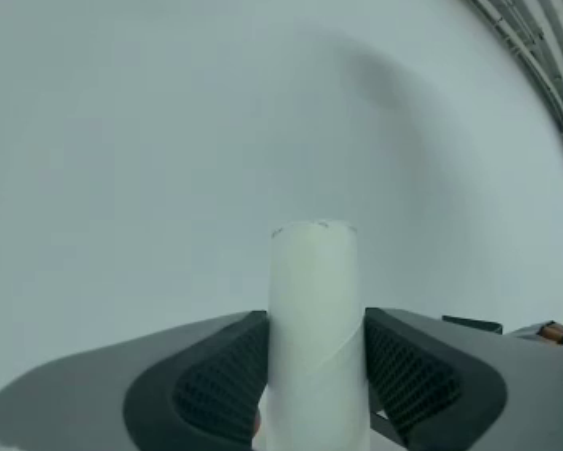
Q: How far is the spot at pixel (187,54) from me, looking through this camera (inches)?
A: 9.0
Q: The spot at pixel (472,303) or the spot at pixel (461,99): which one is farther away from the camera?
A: spot at pixel (461,99)
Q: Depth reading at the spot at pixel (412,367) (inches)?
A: 2.9
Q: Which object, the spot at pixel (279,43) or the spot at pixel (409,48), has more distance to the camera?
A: spot at pixel (409,48)
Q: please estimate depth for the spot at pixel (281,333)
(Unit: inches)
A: 4.3
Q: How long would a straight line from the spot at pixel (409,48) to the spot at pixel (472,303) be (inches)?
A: 21.9
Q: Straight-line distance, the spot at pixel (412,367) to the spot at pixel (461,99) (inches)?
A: 26.3
